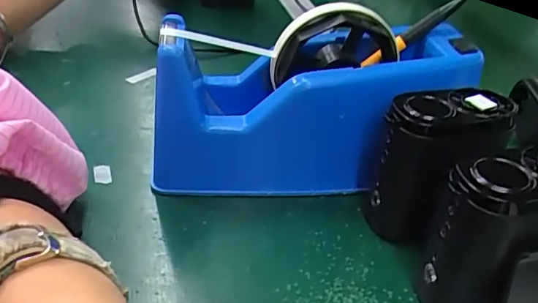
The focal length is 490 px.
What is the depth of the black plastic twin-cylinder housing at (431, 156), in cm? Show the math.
Edge pixels: (423, 91), (423, 238)
Real size: about 8.3 cm
Size in pixels = 238 - 91 = 147 px
Depth = focal length * real size / size in pixels = 490 * 8.3 / 147 = 27.7 cm
